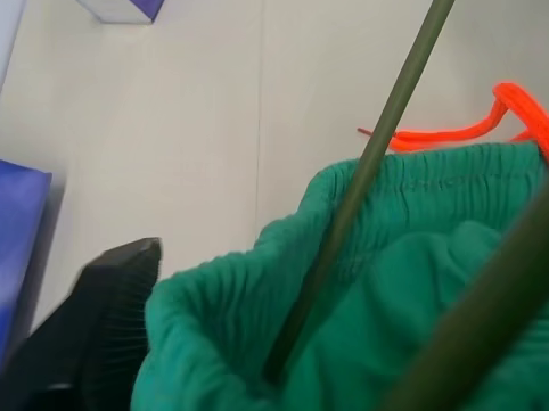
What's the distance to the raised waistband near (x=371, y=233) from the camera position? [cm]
That's 10.2 centimetres.

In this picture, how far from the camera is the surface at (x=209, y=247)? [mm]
About 303 millimetres from the camera.

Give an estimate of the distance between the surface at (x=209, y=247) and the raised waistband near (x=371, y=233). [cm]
Best guess: 21.3 centimetres.

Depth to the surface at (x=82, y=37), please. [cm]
Looks like 47.5 centimetres.

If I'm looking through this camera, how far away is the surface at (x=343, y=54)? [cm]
The surface at (x=343, y=54) sits about 30.3 centimetres away.

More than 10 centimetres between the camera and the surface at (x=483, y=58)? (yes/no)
Yes.

